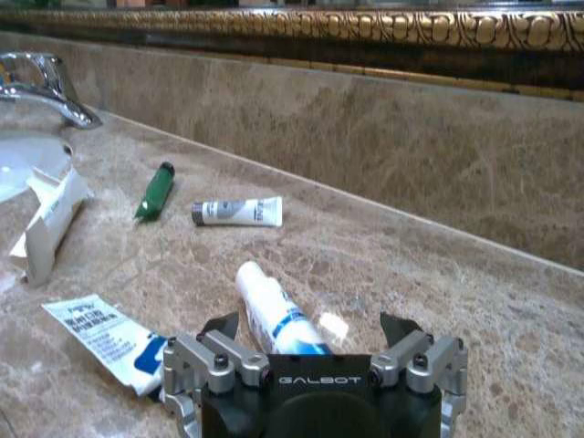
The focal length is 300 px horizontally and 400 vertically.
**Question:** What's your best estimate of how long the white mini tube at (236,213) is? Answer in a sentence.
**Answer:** I'd say 4.5 inches.

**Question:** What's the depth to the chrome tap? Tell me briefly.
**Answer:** Around 25.5 inches.

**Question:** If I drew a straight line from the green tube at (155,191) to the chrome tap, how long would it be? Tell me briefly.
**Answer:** Just about 18.7 inches.

